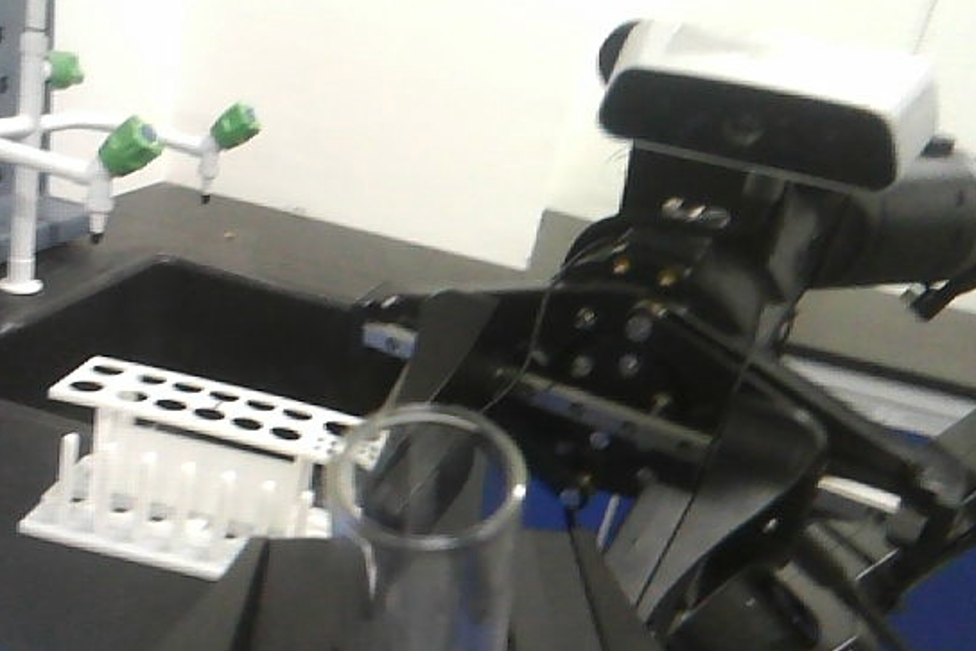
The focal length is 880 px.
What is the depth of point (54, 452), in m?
0.709
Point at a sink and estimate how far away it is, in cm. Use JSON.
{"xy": [226, 321], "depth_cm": 124.2}
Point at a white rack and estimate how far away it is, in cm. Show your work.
Pixel: (180, 452)
Endpoints: (62, 444), (315, 505)
Size in pixels = √((315 − 62)² + (505 − 444)²) = 260 px
Physical size ≈ 17.3 cm
Distance from the camera = focal length × physical size / size in pixels = 880 × 17.3 / 260 = 58.6 cm
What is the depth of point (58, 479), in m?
0.677
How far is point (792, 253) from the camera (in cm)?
27.9
